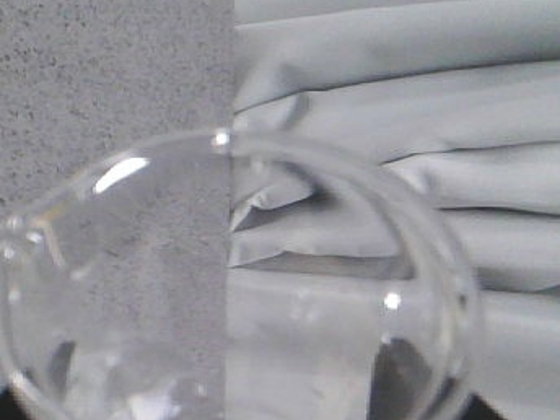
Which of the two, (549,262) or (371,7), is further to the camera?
(371,7)

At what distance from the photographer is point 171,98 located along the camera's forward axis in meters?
0.492

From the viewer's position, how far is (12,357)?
0.293 ft

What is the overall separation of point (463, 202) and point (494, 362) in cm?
10.5

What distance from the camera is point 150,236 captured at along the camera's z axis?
0.112 meters

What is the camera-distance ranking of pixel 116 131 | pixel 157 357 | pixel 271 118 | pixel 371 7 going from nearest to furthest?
pixel 157 357 < pixel 116 131 < pixel 371 7 < pixel 271 118

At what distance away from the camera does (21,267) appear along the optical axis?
0.087 m

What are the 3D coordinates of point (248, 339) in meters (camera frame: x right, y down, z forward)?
(-0.004, 0.018, 0.109)

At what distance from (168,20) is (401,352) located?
1.338ft

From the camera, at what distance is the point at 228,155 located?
129mm

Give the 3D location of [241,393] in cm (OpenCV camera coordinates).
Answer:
(-0.5, 2.3, 10.3)

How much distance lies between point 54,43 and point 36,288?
325 mm

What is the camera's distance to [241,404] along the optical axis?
0.334 ft

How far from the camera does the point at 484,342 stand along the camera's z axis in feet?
1.669

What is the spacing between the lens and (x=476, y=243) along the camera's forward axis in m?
0.493

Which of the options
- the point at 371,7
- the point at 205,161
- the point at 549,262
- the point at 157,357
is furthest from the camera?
the point at 371,7

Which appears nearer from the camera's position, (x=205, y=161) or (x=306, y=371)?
(x=306, y=371)

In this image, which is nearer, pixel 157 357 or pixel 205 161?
pixel 157 357

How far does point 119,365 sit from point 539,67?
0.446 m

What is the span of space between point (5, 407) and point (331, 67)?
0.472m

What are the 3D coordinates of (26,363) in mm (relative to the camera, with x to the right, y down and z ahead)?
(-27, 16, 85)

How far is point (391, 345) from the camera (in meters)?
0.114

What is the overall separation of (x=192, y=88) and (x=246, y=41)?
0.069m
